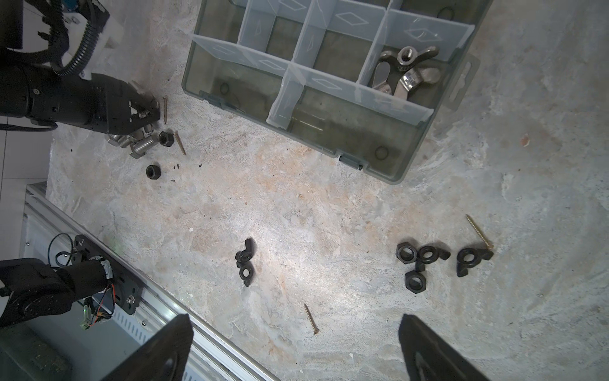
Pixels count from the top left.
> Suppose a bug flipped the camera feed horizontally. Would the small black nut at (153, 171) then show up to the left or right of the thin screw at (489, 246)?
right
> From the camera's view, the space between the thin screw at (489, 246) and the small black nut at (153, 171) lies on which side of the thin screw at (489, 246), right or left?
left
